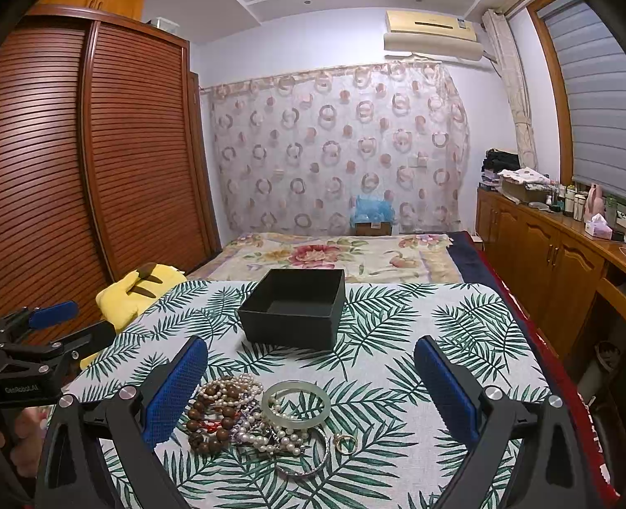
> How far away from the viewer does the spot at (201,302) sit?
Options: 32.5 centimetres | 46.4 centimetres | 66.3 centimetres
46.4 centimetres
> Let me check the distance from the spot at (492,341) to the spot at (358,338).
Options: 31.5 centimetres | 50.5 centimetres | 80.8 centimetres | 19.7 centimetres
19.7 centimetres
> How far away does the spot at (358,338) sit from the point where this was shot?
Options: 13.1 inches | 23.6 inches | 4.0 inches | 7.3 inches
13.1 inches
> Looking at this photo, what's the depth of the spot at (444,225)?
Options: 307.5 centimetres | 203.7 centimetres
203.7 centimetres
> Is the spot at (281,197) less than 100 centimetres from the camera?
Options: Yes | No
No
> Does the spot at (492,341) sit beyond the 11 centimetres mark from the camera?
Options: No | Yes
Yes
